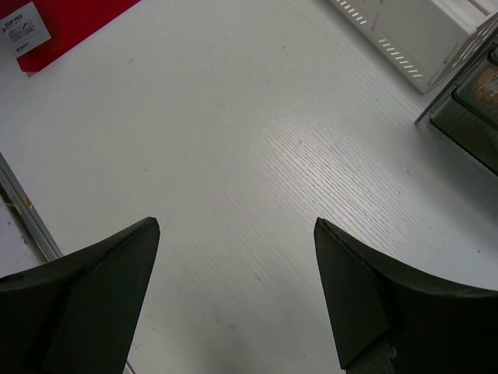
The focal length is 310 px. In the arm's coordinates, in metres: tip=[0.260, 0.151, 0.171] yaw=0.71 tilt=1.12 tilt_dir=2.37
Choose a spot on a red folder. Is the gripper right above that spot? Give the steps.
Red folder: pixel (71, 19)
Going straight down, the gripper lands at: (270, 244)
Gap right in the image ~ -0.262 m
Gap up in the image ~ 0.291 m
Image right, in the arm's axes = (cos(yaw), sin(yaw)) = (cos(0.71), sin(0.71)) = (0.758, 0.652)
Image up, in the arm's axes = (-sin(yaw), cos(yaw)) = (-0.652, 0.758)
Move = gap right * image right + gap up * image up = -0.262 * (0.758, 0.652) + 0.291 * (-0.652, 0.758) = (-0.388, 0.050) m
Goal = tip + move = (0.260, 0.151) + (-0.388, 0.050) = (-0.128, 0.201) m
Length of the move = sqrt((-0.388)**2 + 0.050**2) = 0.391 m
Lined up (within 0.02 m)? 0.391 >= 0.02, so no
